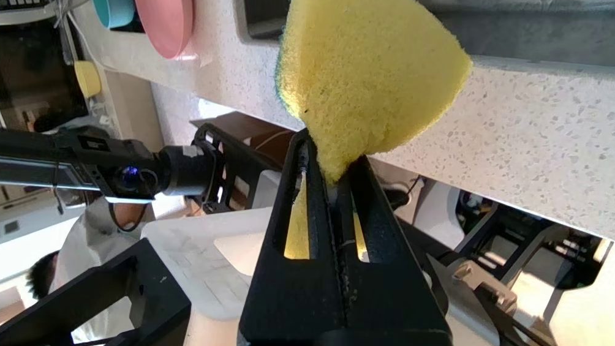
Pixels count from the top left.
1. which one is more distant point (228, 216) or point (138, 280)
point (228, 216)
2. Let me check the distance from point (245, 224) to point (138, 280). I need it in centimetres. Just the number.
12.3
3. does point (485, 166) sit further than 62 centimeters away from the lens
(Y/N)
N.
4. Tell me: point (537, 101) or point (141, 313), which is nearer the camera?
point (537, 101)
